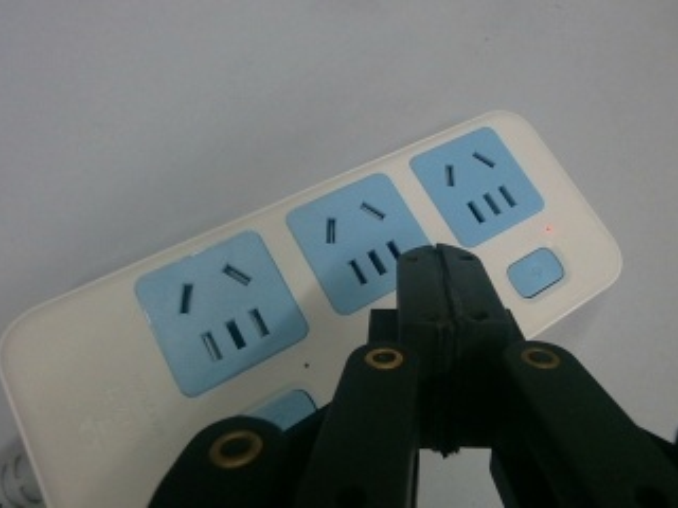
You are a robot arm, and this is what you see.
If the arm picks up the blue switch button at pixel (534, 274) and sets it down on the power strip, is its sideways motion in the image rightward? no
Seen from the camera, does reaching the power strip from its right put the hand between the blue switch button at pixel (534, 274) and the power strip? yes
